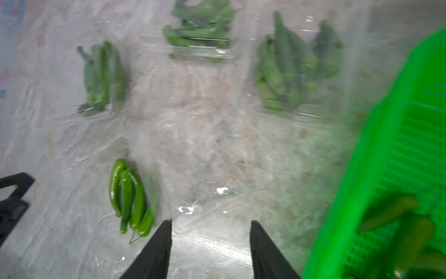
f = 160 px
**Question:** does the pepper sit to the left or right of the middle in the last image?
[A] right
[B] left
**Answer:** [B] left

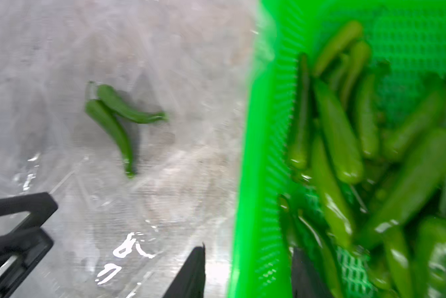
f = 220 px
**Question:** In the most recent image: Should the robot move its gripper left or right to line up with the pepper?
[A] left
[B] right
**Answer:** [B] right

